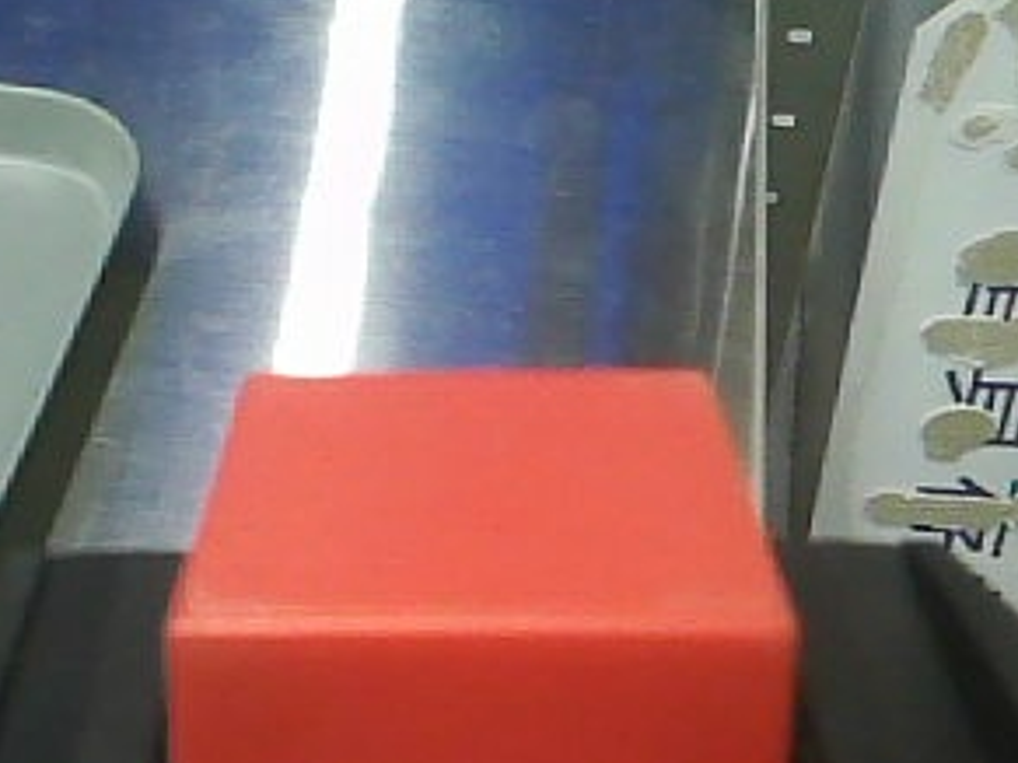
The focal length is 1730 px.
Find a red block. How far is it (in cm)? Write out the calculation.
Pixel: (484, 638)
Edges: (173, 733), (788, 733)
Size in pixels = 788 - 173 = 615 px
Real size ≈ 3.1 cm
Depth = focal length · real size / size in pixels = 1730 · 3.1 / 615 = 8.7 cm
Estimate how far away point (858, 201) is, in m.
0.909
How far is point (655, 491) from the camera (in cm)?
9.7
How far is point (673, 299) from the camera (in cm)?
39.2
